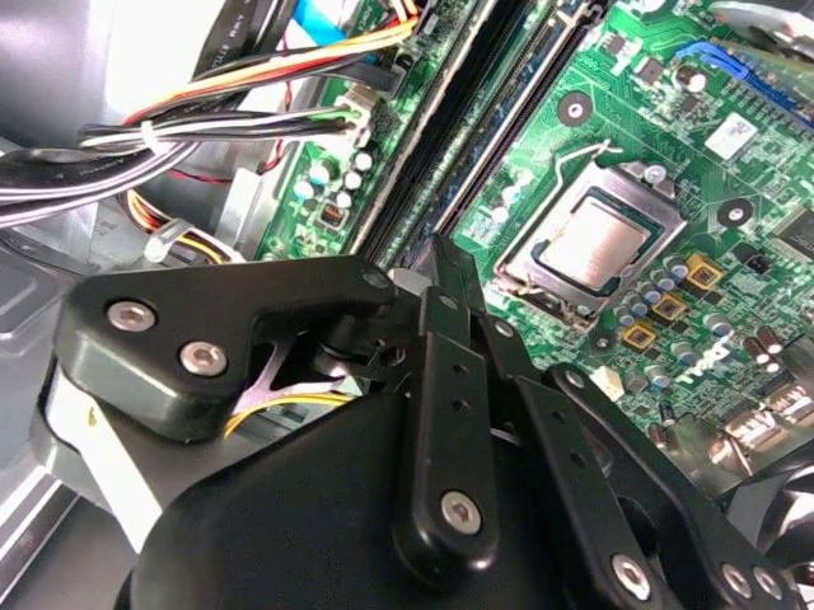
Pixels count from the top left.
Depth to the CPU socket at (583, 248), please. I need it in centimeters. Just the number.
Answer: 19.9
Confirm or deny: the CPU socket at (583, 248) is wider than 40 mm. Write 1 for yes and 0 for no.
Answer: 1
